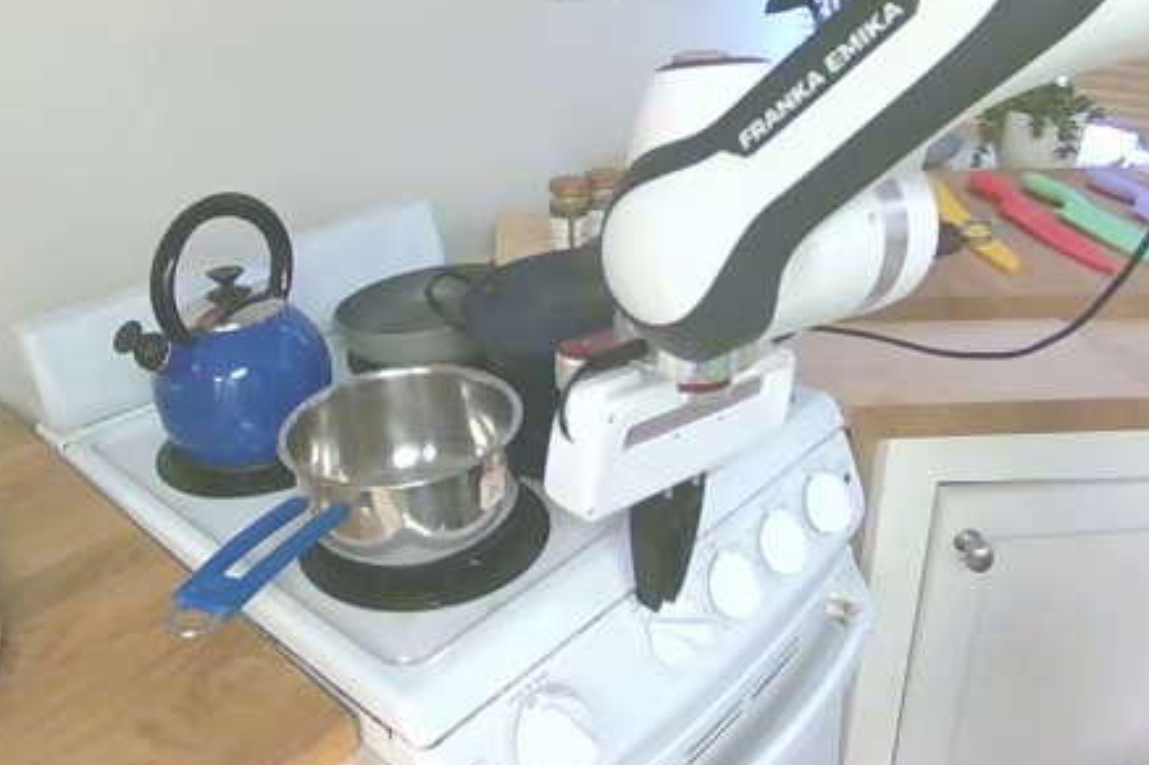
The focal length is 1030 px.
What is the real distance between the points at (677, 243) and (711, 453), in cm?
24.2
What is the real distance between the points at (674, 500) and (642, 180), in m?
0.260
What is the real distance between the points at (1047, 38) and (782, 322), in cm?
16.4
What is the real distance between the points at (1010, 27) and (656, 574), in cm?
41.7
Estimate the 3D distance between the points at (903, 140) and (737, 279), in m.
0.088
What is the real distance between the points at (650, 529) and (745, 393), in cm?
10.7
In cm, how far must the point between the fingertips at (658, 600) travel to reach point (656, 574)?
3.2
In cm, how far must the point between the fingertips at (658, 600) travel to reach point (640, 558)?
3.8
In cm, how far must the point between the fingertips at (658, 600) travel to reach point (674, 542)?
5.1
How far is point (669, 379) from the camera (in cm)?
60.2
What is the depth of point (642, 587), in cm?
67.7
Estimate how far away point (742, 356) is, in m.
0.596
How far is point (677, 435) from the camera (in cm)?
61.9
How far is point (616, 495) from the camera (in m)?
0.594
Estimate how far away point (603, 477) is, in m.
0.582
